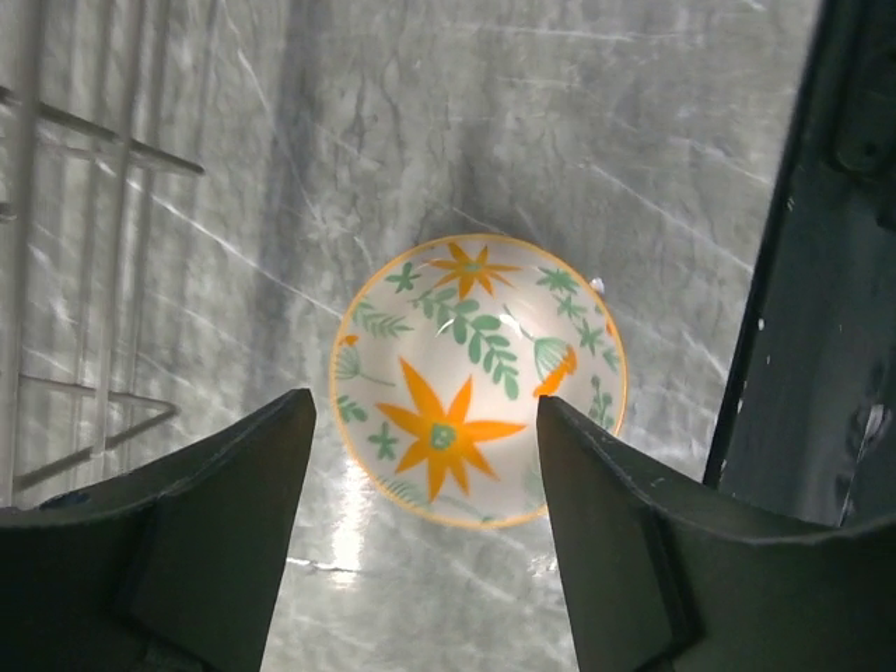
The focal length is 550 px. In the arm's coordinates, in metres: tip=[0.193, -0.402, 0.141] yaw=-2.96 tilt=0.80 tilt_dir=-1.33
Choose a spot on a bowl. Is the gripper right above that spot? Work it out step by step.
Bowl: at (473, 325)
Where the gripper would land: (450, 354)
Error right in the image ≈ 0.012 m
Error up in the image ≈ 0.015 m
Image right, in the arm's axes = (cos(yaw), sin(yaw)) = (cos(-2.96), sin(-2.96)) = (-0.984, -0.181)
Image up, in the arm's axes = (-sin(yaw), cos(yaw)) = (0.181, -0.984)
Move = error right · image right + error up · image up = 0.012 · (-0.984, -0.181) + 0.015 · (0.181, -0.984) = (-0.009, -0.017) m
Target = tip + move = (0.193, -0.402) + (-0.009, -0.017) = (0.184, -0.419) m
Length of the move = √((-0.009)² + (-0.017)²) = 0.019 m
Lined up (within 0.02 m)? 0.019 < 0.02, so yes
